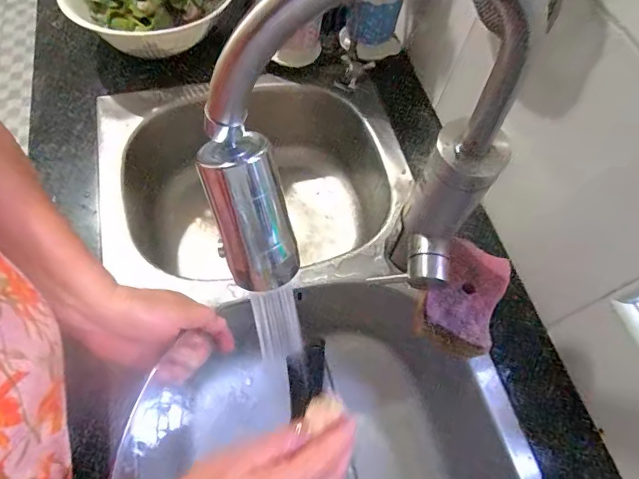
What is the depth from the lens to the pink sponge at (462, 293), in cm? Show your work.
Edge pixels: (498, 256), (453, 353)
True size across the line of sight ≈ 11.5 cm
Apparent size = √((498 − 453)² + (353 − 256)²) = 107 px
Focal length ≈ 430 px
Distance from the camera = focal length × true size / apparent size = 430 × 11.5 / 107 = 46.2 cm
